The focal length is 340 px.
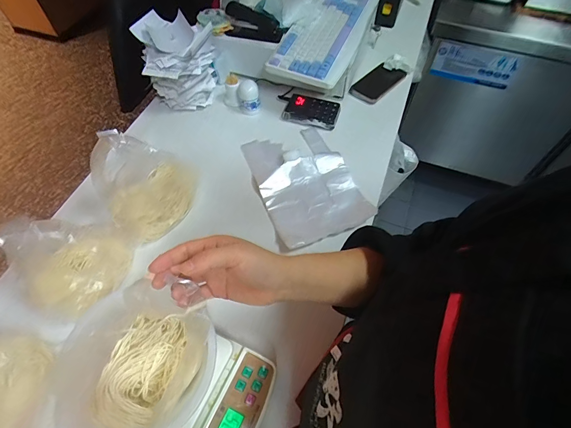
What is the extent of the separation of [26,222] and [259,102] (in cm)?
48.3

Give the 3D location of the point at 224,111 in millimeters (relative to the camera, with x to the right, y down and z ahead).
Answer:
(-138, -233, 769)

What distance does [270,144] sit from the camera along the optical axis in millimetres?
717

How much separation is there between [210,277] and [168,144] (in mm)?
490

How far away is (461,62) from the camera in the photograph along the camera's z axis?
1.10 metres

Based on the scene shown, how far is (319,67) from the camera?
2.166 feet

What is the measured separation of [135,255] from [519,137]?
4.427 feet

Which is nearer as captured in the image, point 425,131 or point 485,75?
point 485,75

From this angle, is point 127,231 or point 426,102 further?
point 426,102

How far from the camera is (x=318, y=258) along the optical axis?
363 mm

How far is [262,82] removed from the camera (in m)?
0.80

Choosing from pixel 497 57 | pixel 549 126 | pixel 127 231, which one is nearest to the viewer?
pixel 127 231

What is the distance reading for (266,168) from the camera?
2.210ft

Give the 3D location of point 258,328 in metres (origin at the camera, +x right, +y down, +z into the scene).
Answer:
(-0.041, 0.176, 0.517)

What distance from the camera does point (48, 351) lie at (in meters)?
0.50

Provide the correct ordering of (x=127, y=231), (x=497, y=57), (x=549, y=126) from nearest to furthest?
1. (x=127, y=231)
2. (x=497, y=57)
3. (x=549, y=126)

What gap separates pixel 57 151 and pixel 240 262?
1971 millimetres

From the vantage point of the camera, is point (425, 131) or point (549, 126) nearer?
point (549, 126)

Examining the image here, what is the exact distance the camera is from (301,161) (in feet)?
2.21

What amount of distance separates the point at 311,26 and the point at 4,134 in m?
2.04

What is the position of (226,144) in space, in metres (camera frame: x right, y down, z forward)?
(-0.131, -0.155, 0.755)

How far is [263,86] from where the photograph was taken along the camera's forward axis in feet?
2.59

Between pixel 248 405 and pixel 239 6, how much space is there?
744mm
